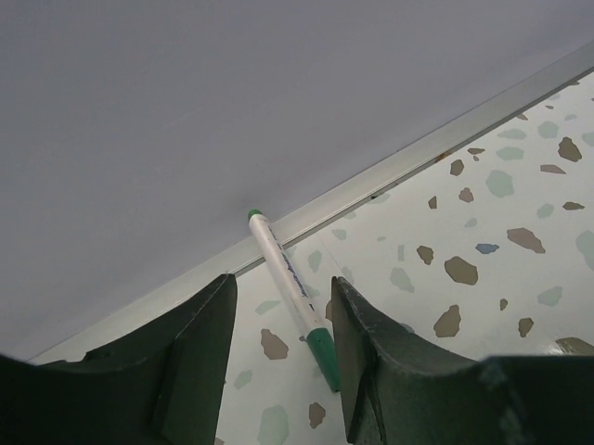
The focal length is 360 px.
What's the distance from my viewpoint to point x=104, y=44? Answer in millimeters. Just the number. 146
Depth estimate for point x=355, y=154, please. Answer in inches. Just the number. 10.3
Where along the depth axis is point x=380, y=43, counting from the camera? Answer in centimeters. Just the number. 20.8
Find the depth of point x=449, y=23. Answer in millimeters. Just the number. 222
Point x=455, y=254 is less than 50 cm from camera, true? yes
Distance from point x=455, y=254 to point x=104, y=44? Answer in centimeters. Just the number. 19.9
